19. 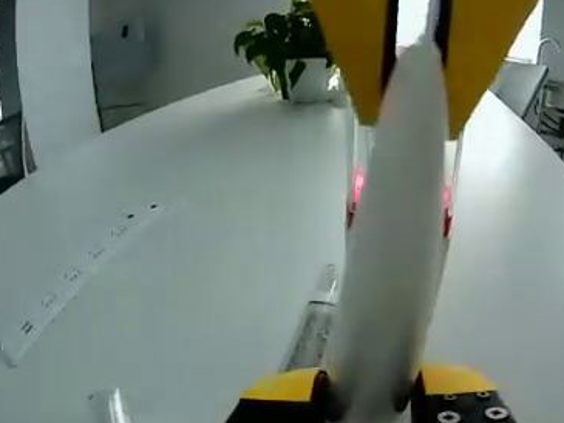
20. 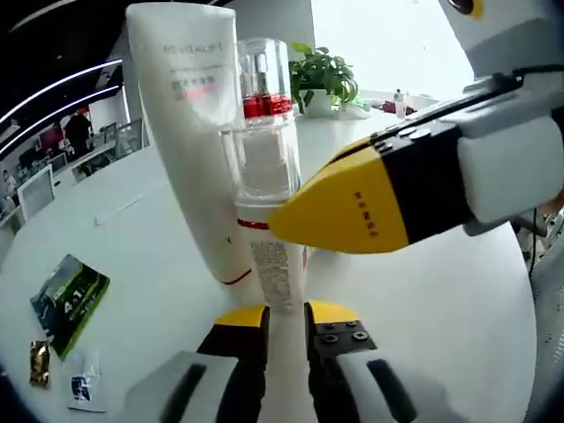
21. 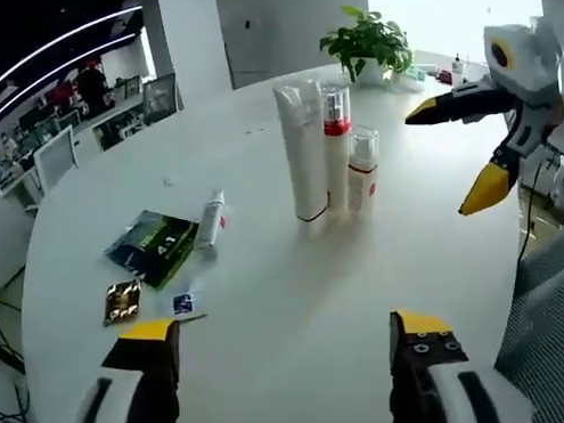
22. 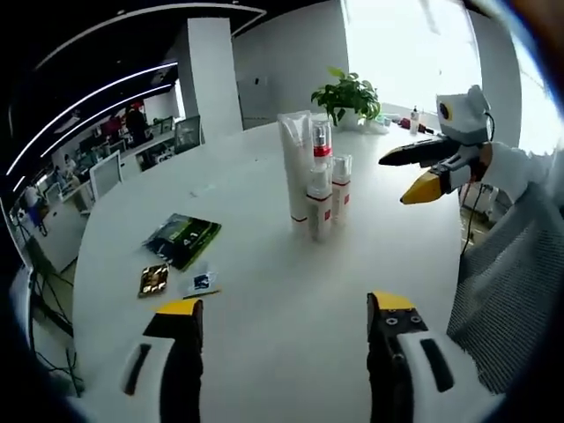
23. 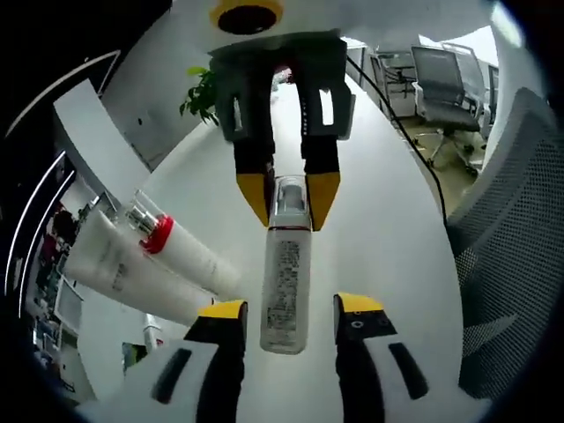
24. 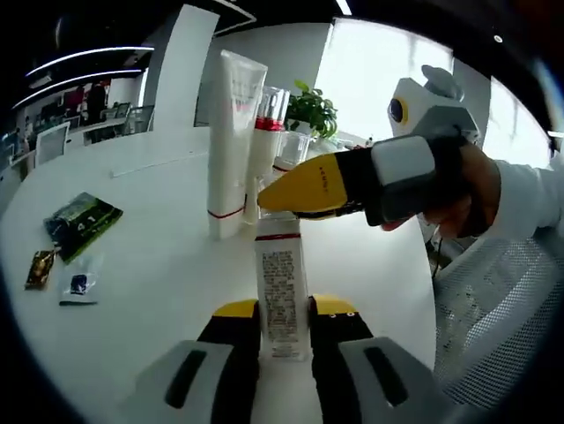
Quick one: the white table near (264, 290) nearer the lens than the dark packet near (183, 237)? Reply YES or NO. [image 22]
YES

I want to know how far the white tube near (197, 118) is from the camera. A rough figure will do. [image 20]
The estimated depth of the white tube near (197, 118) from the camera is 7 cm.

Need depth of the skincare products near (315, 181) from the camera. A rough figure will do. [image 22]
The camera sees the skincare products near (315, 181) at a depth of 23 cm.

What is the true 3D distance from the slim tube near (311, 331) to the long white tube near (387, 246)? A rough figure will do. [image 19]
Going straight from the slim tube near (311, 331) to the long white tube near (387, 246) covers 18 cm.

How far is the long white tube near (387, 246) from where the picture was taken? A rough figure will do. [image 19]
Along the camera's viewing axis, the long white tube near (387, 246) is 6 cm out.

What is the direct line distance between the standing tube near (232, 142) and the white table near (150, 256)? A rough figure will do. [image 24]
The white table near (150, 256) lies at a distance from the standing tube near (232, 142) of about 14 cm.

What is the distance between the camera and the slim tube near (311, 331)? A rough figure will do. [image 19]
Measured from the camera, the slim tube near (311, 331) is 21 cm away.

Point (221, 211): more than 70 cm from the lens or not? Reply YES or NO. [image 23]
NO

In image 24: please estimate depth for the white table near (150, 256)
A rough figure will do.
The white table near (150, 256) has a depth from the camera of 15 cm.

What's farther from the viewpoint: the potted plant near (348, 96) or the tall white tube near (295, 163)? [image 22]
Of the potted plant near (348, 96) and the tall white tube near (295, 163), the one with the larger depth is the potted plant.

